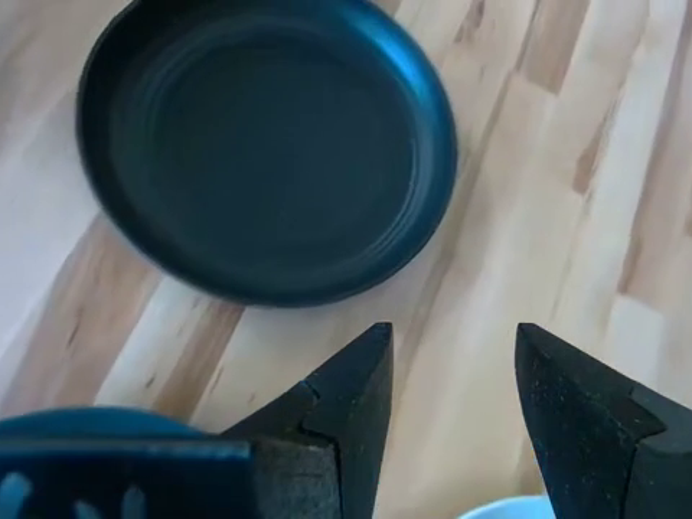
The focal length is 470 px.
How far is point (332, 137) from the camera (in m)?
0.280
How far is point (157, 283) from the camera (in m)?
0.241
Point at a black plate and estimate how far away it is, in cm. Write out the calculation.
Location: (268, 142)
Edges: (81, 152), (456, 152)
Size in pixels = 456 - 81 = 375 px
Actual size ≈ 19.4 cm
Distance from the camera = focal length * actual size / size in pixels = 470 * 19.4 / 375 = 24.3 cm
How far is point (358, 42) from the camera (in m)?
0.294
